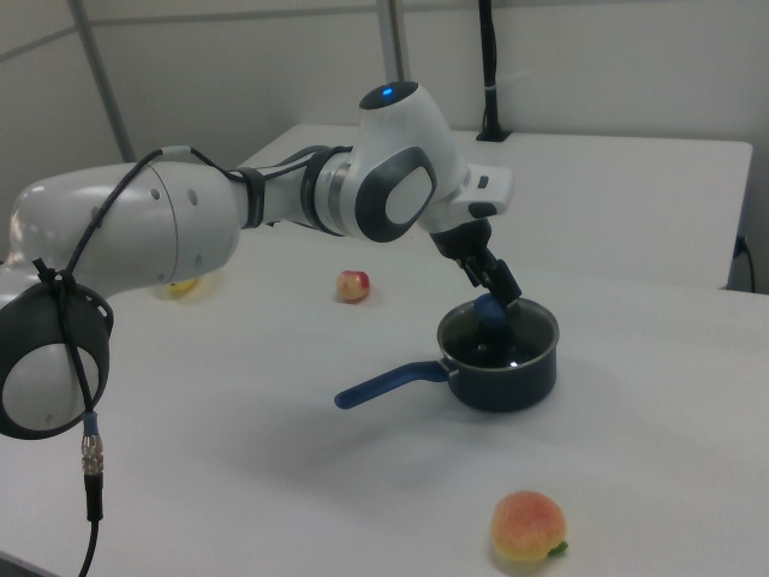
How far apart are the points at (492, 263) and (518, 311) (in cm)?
9.2
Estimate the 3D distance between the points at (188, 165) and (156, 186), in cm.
5.0
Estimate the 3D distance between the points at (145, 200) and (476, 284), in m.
0.555
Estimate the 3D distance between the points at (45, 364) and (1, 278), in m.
0.105
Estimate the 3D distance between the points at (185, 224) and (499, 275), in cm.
42.4
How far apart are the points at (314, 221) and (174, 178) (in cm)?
24.0
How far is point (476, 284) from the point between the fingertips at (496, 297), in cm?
4.4
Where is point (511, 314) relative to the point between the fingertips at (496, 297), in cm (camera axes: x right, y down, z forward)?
1.2, 2.2, -4.6
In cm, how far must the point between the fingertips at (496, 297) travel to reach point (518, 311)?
5.7
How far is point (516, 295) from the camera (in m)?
0.921
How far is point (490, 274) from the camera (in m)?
0.896
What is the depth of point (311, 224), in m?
0.851
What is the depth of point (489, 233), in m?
0.916
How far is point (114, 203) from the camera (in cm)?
58.4
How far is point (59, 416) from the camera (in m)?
0.532
